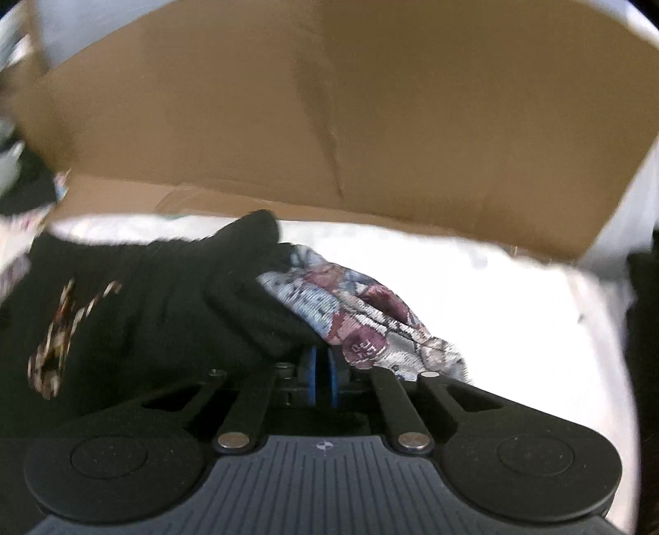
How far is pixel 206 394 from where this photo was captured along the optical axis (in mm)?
72

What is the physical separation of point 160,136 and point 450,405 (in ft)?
1.16

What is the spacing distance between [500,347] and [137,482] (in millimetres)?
202

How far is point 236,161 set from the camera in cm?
26.7

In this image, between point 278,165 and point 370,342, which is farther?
point 278,165

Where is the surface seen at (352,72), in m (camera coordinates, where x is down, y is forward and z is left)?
(-0.129, 0.161, -0.017)

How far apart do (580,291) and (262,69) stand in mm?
314

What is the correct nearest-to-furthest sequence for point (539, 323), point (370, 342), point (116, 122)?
point (370, 342) → point (539, 323) → point (116, 122)

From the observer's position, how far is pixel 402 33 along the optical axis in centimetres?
12.6

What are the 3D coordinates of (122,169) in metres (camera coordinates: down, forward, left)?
(-0.155, 0.350, 0.290)

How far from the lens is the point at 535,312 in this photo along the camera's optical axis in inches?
7.28

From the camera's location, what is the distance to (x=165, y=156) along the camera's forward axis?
300 millimetres

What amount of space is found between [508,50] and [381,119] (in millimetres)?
98

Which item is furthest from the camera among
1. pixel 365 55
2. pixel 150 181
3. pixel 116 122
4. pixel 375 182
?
pixel 150 181

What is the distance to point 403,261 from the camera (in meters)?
0.23

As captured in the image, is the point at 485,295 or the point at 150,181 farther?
the point at 150,181

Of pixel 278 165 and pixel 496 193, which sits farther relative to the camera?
pixel 278 165

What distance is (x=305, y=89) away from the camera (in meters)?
0.18

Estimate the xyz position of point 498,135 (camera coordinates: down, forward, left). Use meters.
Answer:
(-0.088, 0.153, -0.107)

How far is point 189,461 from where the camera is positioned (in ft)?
0.15

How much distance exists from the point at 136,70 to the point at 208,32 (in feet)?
0.38

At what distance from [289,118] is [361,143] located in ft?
0.20

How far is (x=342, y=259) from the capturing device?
240 millimetres
